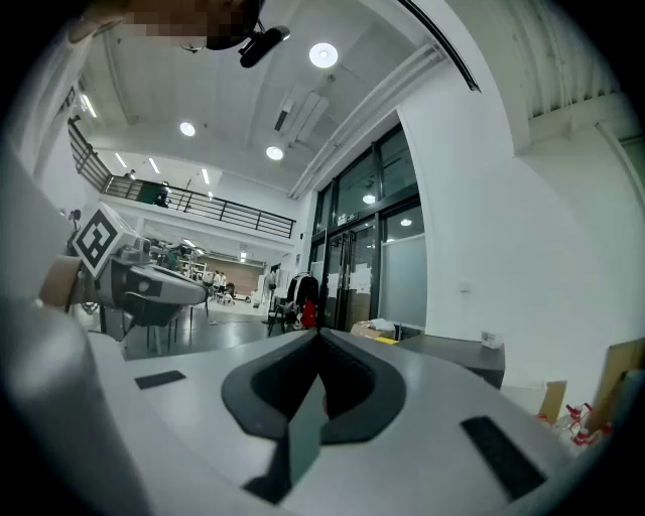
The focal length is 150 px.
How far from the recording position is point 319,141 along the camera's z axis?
14.051ft

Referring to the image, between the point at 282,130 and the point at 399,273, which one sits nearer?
the point at 399,273

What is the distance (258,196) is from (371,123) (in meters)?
4.74

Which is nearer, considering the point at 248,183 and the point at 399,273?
the point at 399,273

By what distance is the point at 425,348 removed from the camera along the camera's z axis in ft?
2.17

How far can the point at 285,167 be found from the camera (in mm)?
5499

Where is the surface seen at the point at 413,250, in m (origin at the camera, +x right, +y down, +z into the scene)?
(1.306, -0.069, 1.968)

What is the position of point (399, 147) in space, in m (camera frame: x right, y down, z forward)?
(1.609, -2.227, 2.555)

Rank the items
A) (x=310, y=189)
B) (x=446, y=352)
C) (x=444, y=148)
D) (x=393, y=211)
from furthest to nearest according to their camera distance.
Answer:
(x=310, y=189) > (x=393, y=211) > (x=444, y=148) > (x=446, y=352)

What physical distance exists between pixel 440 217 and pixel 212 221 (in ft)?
19.11

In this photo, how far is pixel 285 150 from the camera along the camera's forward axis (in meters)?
4.73

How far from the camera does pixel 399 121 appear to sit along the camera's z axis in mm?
2449

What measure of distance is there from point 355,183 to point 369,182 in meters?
0.59

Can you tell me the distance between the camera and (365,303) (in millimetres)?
2522

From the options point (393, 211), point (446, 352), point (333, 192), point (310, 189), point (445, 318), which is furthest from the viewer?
point (310, 189)

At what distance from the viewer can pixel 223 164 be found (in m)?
4.89

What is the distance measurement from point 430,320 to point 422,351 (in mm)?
877

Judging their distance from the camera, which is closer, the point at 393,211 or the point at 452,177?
the point at 452,177

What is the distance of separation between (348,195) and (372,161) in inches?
42.15

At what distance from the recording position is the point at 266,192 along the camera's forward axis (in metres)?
5.86

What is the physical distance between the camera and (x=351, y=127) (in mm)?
3082

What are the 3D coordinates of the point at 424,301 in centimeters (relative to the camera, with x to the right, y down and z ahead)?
(130.7, 59.2, 167.0)

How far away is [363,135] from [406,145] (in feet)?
3.78
